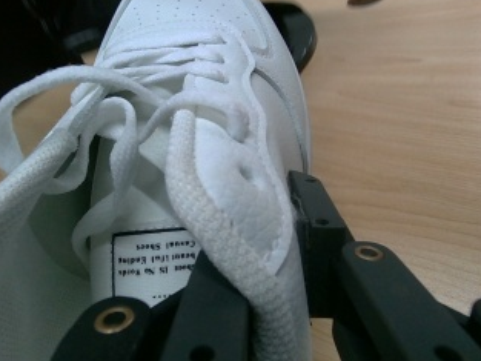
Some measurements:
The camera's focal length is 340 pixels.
- Do you think the point at <128, 225> or the padded side wall seen at <231, 218> is closer to the camera?
- the padded side wall seen at <231, 218>
- distance from camera to the point at <54, 101>?
- around 0.569 m
- Quick check: how far is the padded side wall seen at <231, 218> from the point at <128, 225>?
- around 0.047 m
- quick q: the point at <93, 15> under 0.19 m from the cam? Reply YES or NO.
- NO
